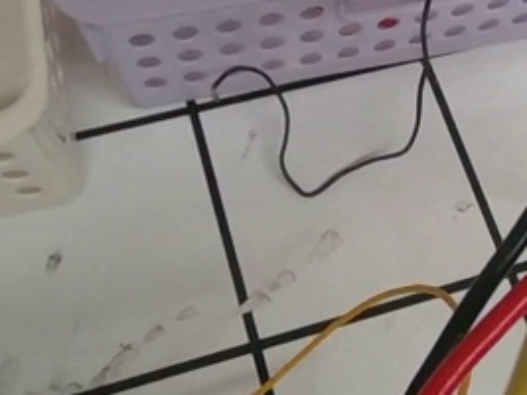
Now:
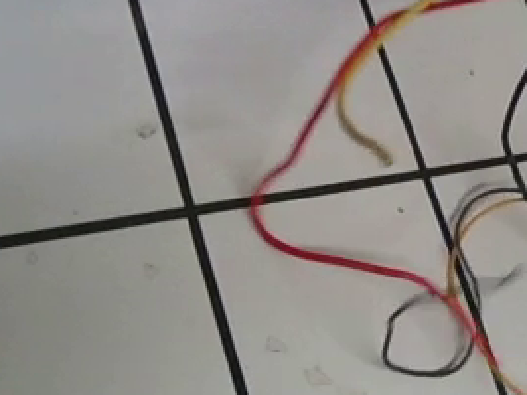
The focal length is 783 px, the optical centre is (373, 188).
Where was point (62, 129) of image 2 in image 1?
[397, 214]
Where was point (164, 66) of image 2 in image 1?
[471, 145]
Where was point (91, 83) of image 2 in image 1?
[414, 172]
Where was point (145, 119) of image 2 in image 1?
[461, 195]
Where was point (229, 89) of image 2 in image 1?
out of view
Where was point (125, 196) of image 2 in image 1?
[453, 264]
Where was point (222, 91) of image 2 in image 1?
[523, 158]
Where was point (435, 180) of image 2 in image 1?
out of view
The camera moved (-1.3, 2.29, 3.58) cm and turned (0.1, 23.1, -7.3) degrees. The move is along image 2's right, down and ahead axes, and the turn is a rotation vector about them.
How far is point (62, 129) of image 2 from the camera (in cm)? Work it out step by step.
In image 1: (397, 214)
Lens distortion: small
Corrected for the turn = (397, 214) rotated by (-0.1, -23.1, 7.3) degrees = (64, 199)
Shift in y = 199 − 129 = 70 px
Pixels from centre = 199 − 188 = 11 px
Depth = (focal length × move down − pixels from centre × move ahead) / shift = (783 × 2.29 − 11 × 3.58) / 70 = (1793.07 − 39.38) / 70 = 1753.69 / 70 = 25.1 cm
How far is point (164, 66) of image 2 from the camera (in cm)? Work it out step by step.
In image 1: (471, 145)
Lens distortion: small
Corrected for the turn = (471, 145) rotated by (-0.1, -23.1, 7.3) degrees = (155, 138)
Shift in y = 138 − 66 = 72 px
Pixels from centre = 138 − 188 = -50 px
Depth = (focal length × move down − pixels from centre × move ahead) / shift = (783 × 2.29 − (-50) × 3.58) / 72 = (1793.07 − (-179)) / 72 = 1972.07 / 72 = 27.4 cm
